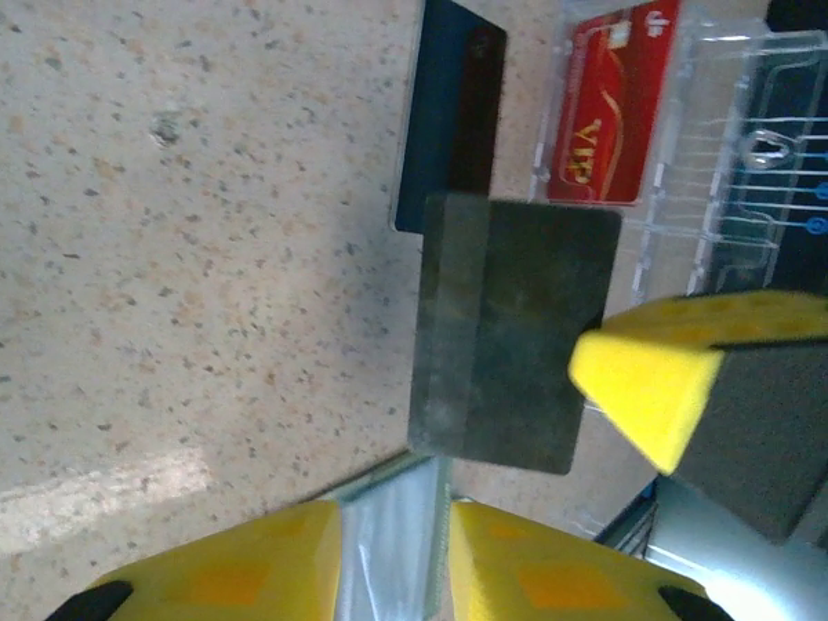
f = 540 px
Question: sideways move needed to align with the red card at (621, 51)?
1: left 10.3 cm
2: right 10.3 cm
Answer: 2

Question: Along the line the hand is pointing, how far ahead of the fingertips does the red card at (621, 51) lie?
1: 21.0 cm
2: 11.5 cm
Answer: 1

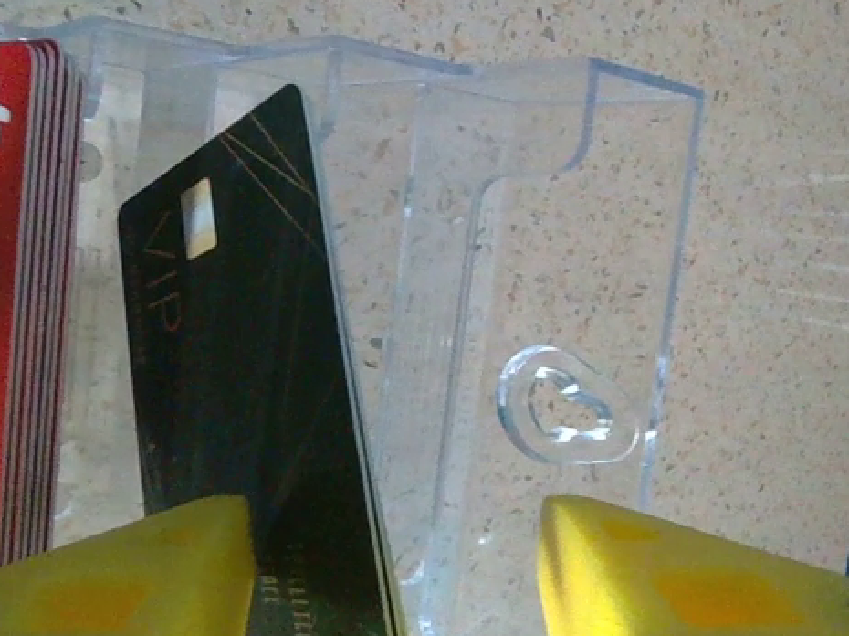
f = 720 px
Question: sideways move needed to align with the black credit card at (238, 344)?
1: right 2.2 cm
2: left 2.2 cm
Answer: 2

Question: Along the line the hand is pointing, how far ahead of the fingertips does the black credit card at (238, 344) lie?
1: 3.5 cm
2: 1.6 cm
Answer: 2

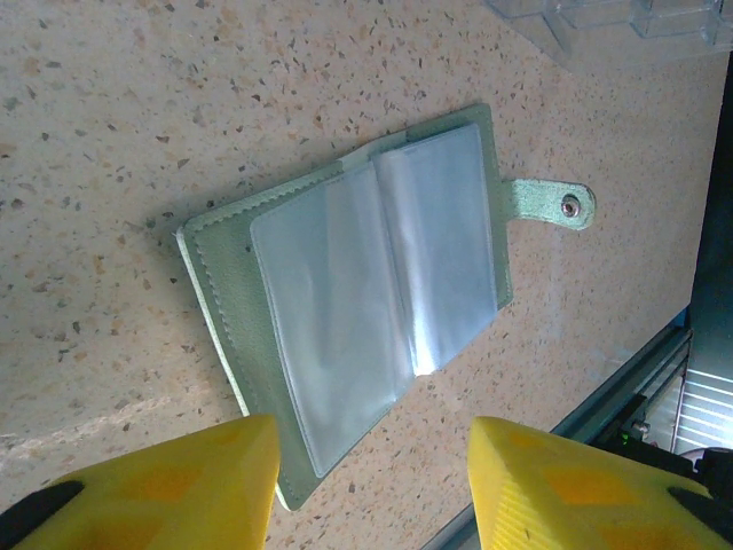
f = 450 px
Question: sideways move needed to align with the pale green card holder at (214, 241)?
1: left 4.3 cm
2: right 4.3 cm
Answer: 1

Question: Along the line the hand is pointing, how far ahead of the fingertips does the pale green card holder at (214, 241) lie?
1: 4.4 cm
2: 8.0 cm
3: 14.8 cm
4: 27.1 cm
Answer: 1

